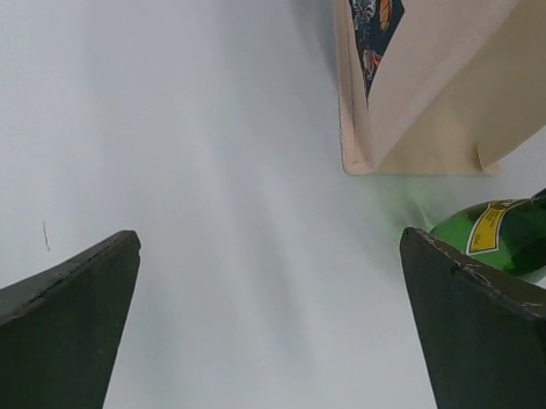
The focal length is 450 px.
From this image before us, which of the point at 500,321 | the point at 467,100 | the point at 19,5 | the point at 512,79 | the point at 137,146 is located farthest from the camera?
the point at 19,5

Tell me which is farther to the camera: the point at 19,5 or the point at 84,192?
the point at 19,5

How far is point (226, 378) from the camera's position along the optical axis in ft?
1.14

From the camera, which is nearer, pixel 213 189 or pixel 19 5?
pixel 213 189

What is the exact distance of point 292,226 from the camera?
1.275ft

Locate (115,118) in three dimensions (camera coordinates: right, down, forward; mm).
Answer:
(-142, -78, 405)

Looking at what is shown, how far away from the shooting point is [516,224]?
0.27 m

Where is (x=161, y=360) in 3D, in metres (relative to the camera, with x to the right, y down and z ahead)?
(-0.084, 0.118, 0.346)

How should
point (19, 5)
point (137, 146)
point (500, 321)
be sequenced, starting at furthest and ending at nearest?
point (19, 5) → point (137, 146) → point (500, 321)

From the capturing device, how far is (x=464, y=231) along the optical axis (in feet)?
1.00

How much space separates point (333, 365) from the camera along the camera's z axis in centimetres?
35.6

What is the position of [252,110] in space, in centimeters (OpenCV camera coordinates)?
(-1.9, -8.8, 42.1)

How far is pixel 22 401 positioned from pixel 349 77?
0.41 meters

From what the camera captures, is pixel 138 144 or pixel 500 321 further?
pixel 138 144

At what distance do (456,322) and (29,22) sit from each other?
47.3 centimetres

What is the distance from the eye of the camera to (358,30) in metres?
0.39

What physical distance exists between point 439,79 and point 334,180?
0.15 m

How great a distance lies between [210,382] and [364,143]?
0.779 feet

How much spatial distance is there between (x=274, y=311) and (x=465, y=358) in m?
0.27

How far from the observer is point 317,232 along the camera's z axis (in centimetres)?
38.9

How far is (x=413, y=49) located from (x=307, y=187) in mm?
153

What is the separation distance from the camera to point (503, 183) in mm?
421

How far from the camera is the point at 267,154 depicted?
1.338 feet
